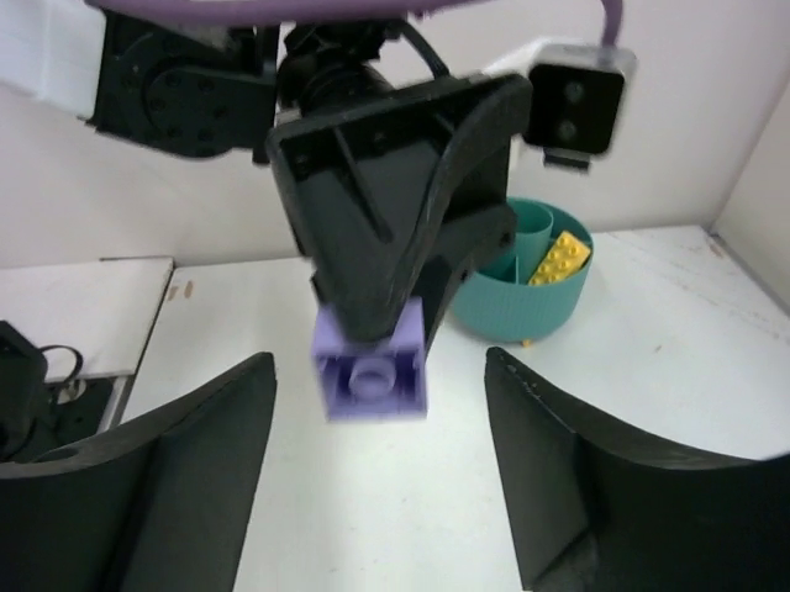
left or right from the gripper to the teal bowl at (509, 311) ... Right
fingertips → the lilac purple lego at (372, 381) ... 6 millimeters
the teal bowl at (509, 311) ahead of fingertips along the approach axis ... 205 millimeters
